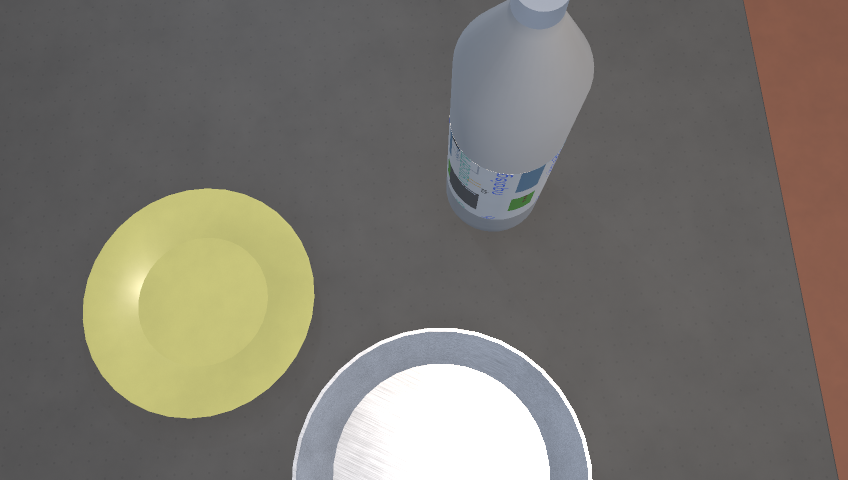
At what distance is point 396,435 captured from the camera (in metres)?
0.579

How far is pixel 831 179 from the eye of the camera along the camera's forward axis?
57.44 inches

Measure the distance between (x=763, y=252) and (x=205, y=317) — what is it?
0.519 m

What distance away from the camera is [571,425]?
54.4 centimetres

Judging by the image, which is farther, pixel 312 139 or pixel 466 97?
pixel 312 139

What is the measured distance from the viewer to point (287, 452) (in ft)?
1.905

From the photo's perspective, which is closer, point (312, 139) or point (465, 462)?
point (465, 462)

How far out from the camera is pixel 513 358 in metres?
0.560

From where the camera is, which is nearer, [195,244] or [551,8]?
[551,8]

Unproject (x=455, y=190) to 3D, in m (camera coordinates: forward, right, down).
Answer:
(0.576, 0.027, -0.043)

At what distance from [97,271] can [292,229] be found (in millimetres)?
181

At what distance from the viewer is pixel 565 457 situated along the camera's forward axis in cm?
55.3

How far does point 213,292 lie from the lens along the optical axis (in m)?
0.614

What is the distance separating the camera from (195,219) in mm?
625

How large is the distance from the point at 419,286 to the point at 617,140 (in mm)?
241

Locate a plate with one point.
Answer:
(198,303)

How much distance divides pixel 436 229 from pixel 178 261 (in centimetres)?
24.3

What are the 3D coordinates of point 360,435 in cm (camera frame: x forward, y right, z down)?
(57.9, -5.5, 17.0)
